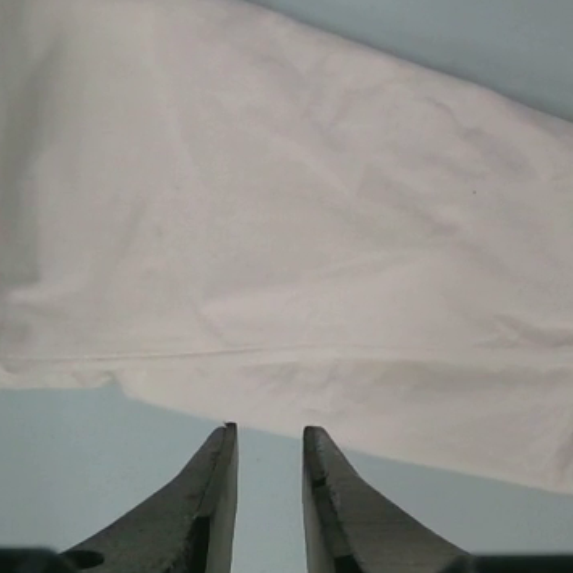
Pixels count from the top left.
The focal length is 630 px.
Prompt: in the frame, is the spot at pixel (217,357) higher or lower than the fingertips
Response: Higher

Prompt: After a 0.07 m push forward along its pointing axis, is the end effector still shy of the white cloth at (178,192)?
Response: Yes

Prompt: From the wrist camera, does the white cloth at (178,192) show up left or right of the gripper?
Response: left

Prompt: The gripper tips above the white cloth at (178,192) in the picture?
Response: No

